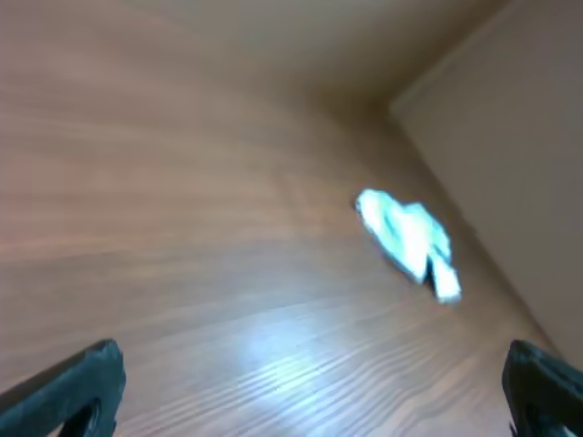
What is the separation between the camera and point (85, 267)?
0.302 metres

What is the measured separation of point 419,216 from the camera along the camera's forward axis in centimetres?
71.2

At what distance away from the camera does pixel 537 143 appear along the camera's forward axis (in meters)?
0.794

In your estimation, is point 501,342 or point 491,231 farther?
point 491,231

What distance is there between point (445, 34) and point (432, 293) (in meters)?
0.605

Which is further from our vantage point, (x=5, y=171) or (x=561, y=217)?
(x=561, y=217)

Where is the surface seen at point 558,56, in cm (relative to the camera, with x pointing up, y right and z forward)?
(33.1, 54.4, 76.3)

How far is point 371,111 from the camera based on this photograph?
923mm

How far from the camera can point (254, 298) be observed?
0.382 m

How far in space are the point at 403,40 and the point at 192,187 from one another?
642 millimetres

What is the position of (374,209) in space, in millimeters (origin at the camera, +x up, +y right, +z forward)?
(14, 134, 626)

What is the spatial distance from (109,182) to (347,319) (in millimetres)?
283

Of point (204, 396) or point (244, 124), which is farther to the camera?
point (244, 124)

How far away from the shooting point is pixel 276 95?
26.32 inches

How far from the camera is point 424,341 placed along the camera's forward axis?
0.509 metres

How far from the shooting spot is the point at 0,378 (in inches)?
9.23

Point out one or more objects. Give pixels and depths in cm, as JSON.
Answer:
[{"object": "table", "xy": [170, 182], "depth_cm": 40.6}, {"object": "garment", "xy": [406, 237], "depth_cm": 62.6}]

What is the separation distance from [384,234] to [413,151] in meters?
0.418
